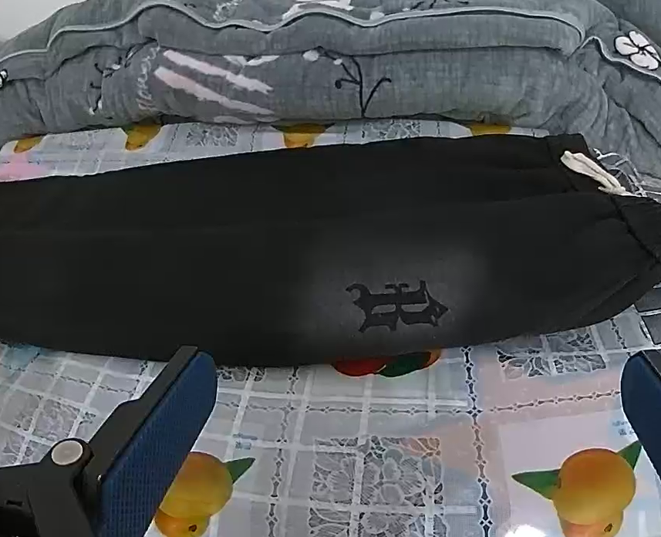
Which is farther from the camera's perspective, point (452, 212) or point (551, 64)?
point (551, 64)

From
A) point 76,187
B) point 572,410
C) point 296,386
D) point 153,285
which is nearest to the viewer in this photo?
point 572,410

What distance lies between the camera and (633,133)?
484 millimetres

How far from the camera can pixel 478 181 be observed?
48.2 cm

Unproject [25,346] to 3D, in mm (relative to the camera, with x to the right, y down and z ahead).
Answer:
(-289, 80, 378)

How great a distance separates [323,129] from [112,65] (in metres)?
0.370

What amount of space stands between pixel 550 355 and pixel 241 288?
24.1 centimetres

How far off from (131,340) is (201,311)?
0.219ft

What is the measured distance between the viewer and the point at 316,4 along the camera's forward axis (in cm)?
55.8

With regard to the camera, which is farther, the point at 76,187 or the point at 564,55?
the point at 76,187

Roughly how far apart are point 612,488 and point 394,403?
15.2cm

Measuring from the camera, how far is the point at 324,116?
591mm

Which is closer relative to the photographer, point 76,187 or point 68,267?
point 68,267

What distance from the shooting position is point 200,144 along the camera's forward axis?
0.619m

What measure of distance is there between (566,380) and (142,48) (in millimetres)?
693

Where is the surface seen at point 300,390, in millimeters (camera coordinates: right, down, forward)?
(-23, 85, 326)

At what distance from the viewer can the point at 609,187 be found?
418 millimetres

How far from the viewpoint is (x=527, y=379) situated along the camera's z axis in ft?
0.987

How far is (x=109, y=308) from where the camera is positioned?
0.386 metres

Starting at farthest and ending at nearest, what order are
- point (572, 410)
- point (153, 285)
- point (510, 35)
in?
1. point (510, 35)
2. point (153, 285)
3. point (572, 410)

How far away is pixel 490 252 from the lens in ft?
1.217

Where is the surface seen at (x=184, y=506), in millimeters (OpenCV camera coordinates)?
(-96, 149, 263)

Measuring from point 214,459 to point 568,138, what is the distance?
502 millimetres
